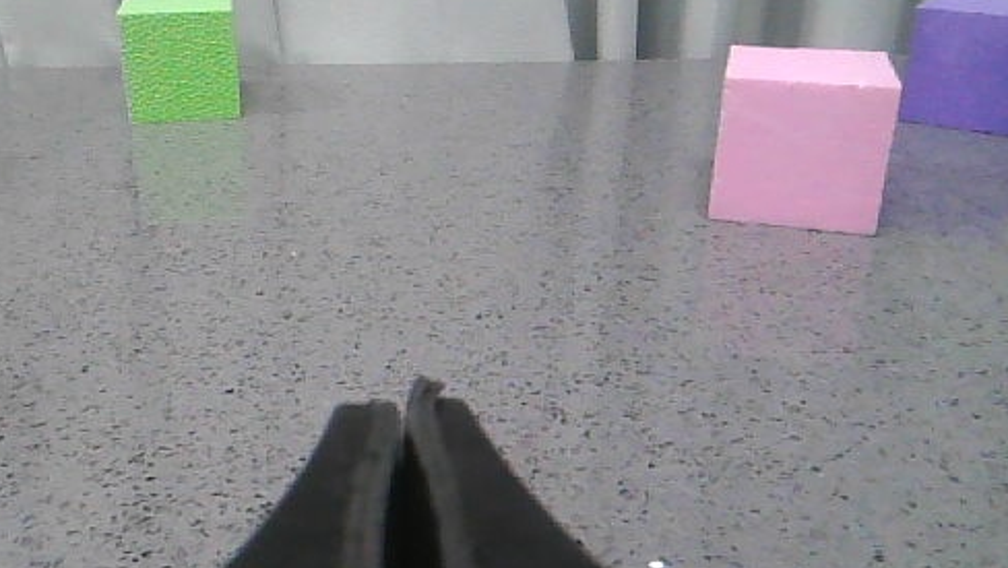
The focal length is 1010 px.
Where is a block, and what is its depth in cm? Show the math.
Pixel: (806, 122)
Edge pixels: (796, 225), (815, 51)
Span in pixels = √((815 - 796)² + (225 - 51)²) = 175 px
True span ≈ 7.4 cm
Depth = focal length × true span / span in pixels = 1010 × 7.4 / 175 = 42.7 cm
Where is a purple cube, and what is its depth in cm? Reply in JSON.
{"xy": [982, 46], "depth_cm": 50.5}
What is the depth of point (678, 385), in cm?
30.0
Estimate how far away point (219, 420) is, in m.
0.29
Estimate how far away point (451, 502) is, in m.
0.09
